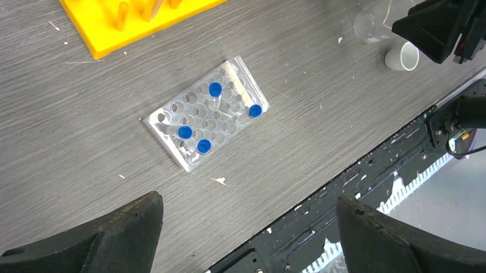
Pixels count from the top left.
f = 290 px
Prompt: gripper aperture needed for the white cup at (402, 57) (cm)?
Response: Roughly 5.2 cm.

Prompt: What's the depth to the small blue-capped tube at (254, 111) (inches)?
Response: I'd estimate 12.1 in.

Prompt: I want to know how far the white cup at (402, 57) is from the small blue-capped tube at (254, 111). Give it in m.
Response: About 0.301 m.

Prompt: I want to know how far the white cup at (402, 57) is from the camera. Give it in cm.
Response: I'd estimate 45.9 cm.

